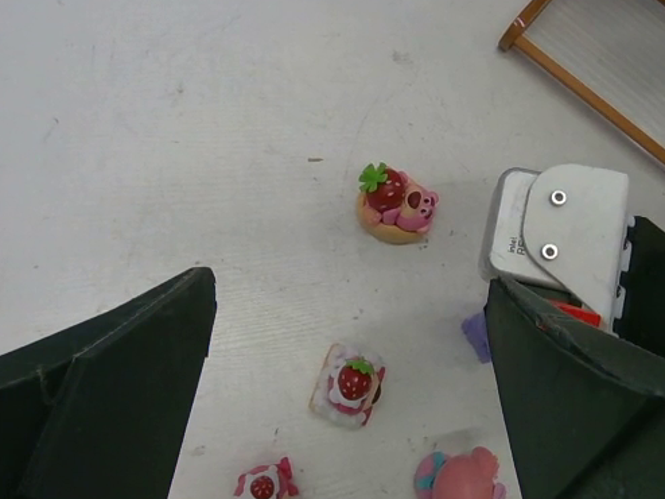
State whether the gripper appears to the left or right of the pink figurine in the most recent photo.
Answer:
left
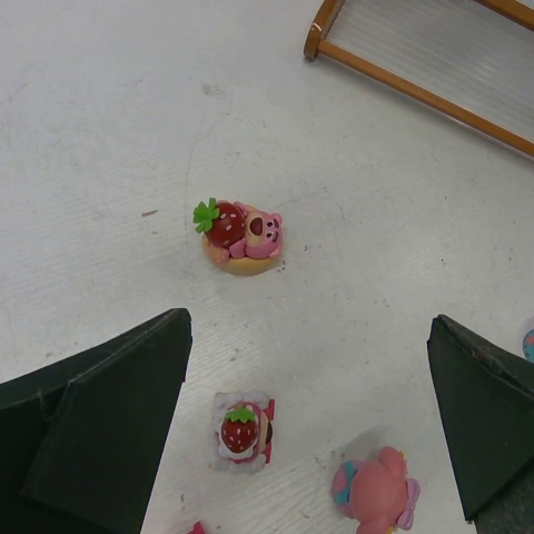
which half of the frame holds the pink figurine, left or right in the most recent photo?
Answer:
right
